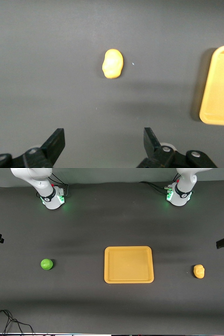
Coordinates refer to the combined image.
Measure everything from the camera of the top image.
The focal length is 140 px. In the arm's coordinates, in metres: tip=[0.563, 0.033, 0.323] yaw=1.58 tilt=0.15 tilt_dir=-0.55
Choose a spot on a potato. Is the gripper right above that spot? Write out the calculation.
Potato: pixel (112, 63)
Spot straight below the gripper: (117, 82)
Error right in the picture: about -0.012 m
Error up in the picture: about 0.071 m
Picture right, in the arm's axes = (cos(yaw), sin(yaw)) = (cos(1.58), sin(1.58)) = (-0.009, 1.000)
Picture up, in the arm's axes = (-sin(yaw), cos(yaw)) = (-1.000, -0.009)
Move = error right * picture right + error up * picture up = -0.012 * (-0.009, 1.000) + 0.071 * (-1.000, -0.009) = (-0.071, -0.013) m
New position = tip + move = (0.563, 0.033) + (-0.071, -0.013) = (0.492, 0.020) m
Length of the move = sqrt((-0.071)^2 + (-0.013)^2) = 0.072 m
Lined up (within 0.02 m)? 0.072 >= 0.02, so no
